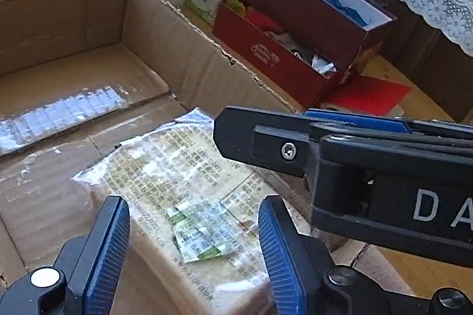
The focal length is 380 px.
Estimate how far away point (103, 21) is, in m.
0.300
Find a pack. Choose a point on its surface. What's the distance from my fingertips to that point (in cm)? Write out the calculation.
Where the fingertips would meet: pixel (193, 207), depth ≈ 13.1 cm
Pack: pixel (195, 223), depth ≈ 17.3 cm
Ahead = object depth - fingertip depth = 17.3 - 13.1 = 4.2 cm
Right of the fingertips ≈ 0.1 cm
Down from the fingertips ≈ 1.9 cm
Straight-line distance = √(ahead² + right² + down²) = √(4.2² + 0.1² + 1.9²) = 4.6 cm
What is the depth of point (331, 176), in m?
0.068
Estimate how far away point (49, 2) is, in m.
0.260
